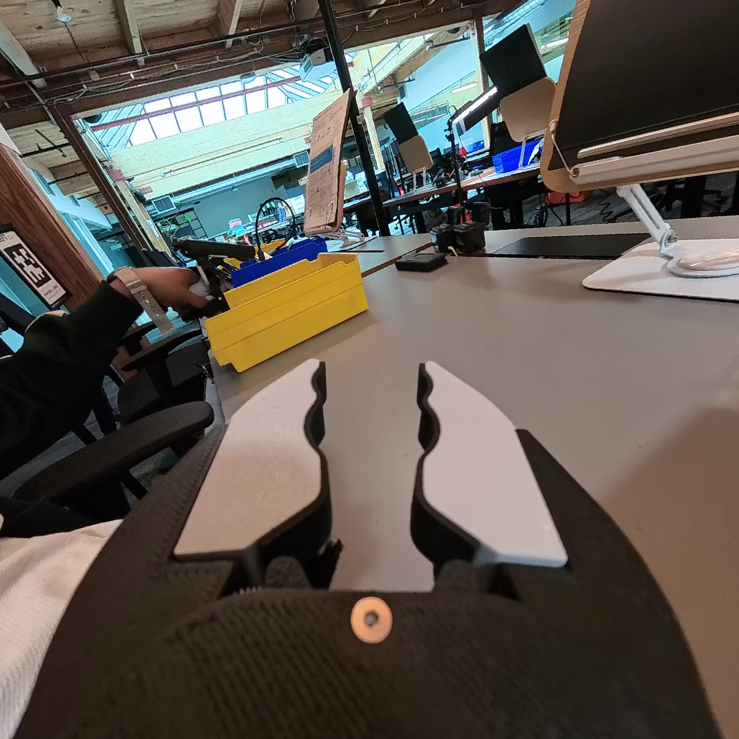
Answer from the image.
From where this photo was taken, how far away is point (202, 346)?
126.7 centimeters
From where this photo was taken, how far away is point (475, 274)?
64.3 centimeters
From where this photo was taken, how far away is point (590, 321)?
38.2 centimeters
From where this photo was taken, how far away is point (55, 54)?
435.2 centimeters
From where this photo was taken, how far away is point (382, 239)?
131.9 centimeters
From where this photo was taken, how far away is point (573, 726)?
3.9 centimeters
